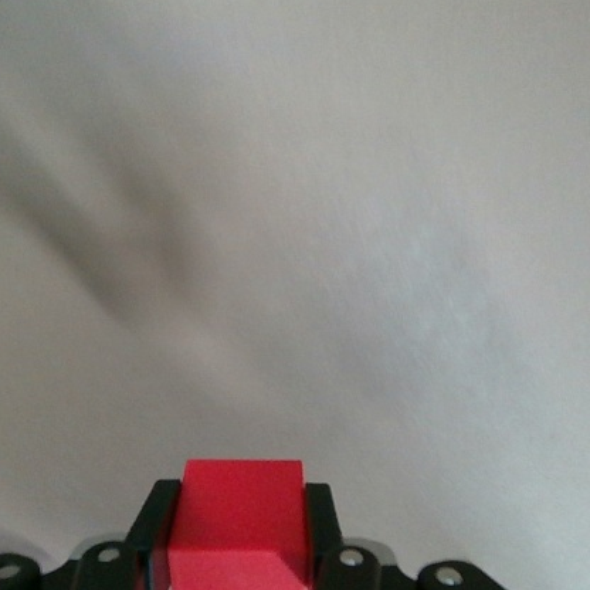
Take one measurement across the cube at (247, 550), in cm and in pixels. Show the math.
Actual size ≈ 3.4 cm
Opposite edges: (168, 550), (309, 550)
Size in pixels = 309 - 168 = 141 px
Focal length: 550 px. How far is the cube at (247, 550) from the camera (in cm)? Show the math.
Distance from the camera = focal length × actual size / size in pixels = 550 × 3.4 / 141 = 13.3 cm
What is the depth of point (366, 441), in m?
0.277
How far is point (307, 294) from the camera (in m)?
0.235
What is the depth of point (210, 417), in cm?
26.4
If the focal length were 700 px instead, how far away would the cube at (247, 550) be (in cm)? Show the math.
Distance from the camera = focal length × actual size / size in pixels = 700 × 3.4 / 141 = 16.9 cm
